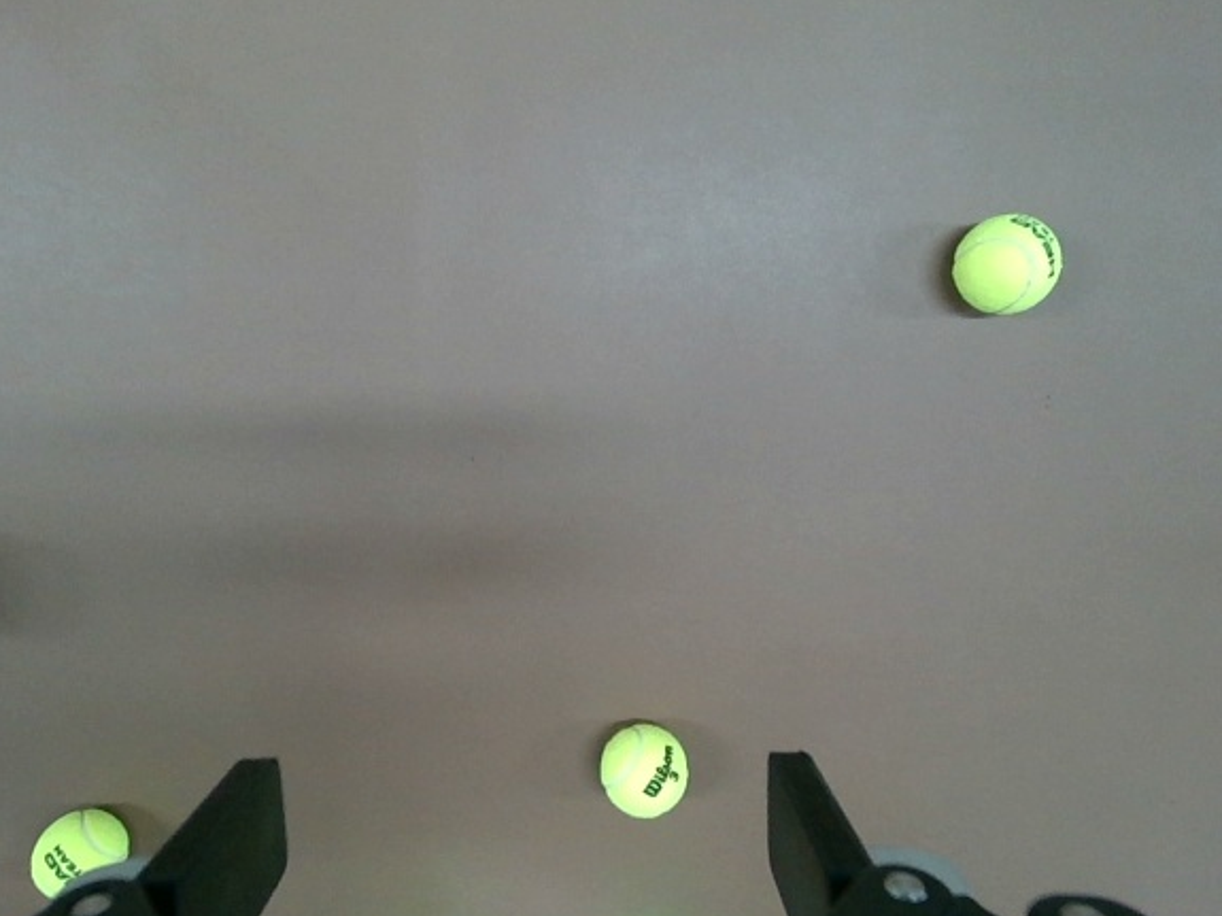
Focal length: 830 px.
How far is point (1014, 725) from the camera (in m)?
0.666
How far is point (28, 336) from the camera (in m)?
0.616
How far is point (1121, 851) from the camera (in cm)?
68.8
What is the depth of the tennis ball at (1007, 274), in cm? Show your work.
True span ~ 6.5 cm
Edge pixels: (1007, 215), (1007, 313)
Apparent span = 313 - 215 = 98 px
Depth = focal length * true span / apparent span = 830 * 6.5 / 98 = 55.1 cm
